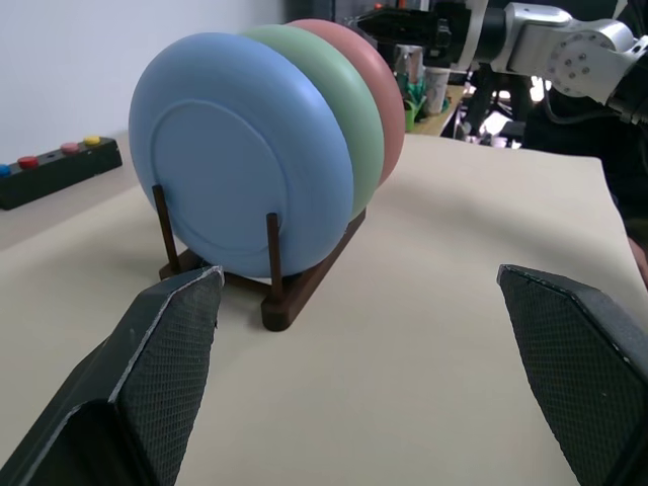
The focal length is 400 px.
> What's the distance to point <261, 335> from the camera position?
Around 30.1 centimeters.
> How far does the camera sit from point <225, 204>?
28.4 centimeters or so.
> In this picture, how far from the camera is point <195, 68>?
23.9 centimeters from the camera.
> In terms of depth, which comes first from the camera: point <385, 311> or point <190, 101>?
I'd say point <190, 101>.
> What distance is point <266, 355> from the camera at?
Maybe 28.3 centimeters.
